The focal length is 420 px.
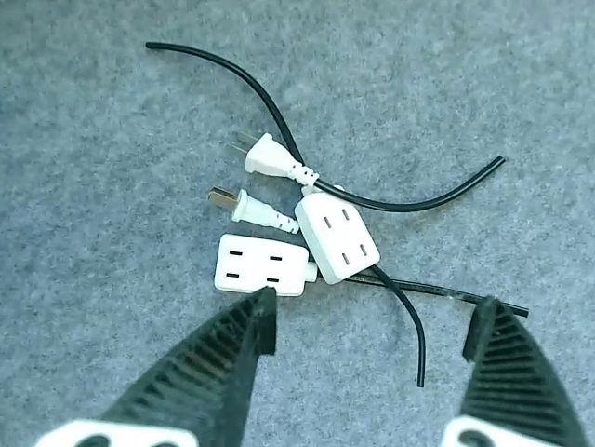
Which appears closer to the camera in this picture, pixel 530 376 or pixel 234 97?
pixel 530 376

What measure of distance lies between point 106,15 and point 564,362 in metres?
0.340

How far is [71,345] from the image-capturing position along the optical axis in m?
0.235

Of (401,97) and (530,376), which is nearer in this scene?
(530,376)

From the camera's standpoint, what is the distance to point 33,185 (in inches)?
9.20

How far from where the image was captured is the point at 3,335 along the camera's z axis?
232mm

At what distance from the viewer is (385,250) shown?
0.816ft

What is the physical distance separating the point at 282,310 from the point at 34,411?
148mm

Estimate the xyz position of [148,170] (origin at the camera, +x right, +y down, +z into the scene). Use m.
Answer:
(-0.091, -0.030, 0.239)

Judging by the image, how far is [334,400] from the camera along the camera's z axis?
250 mm

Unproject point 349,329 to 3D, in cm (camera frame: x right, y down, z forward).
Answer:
(2.4, 6.2, 24.9)

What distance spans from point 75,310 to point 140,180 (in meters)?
0.081

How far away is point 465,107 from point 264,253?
0.149 m

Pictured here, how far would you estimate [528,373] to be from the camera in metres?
0.090

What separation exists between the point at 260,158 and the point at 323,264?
66 millimetres

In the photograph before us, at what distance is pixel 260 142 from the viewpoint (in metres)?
0.228

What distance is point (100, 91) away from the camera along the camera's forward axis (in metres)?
0.236

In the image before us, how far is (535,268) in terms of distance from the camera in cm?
25.7

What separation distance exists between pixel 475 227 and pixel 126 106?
21.5 centimetres

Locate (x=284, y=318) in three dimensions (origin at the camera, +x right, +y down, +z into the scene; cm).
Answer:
(-1.4, 5.5, 24.6)

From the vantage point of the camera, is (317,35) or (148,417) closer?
(148,417)
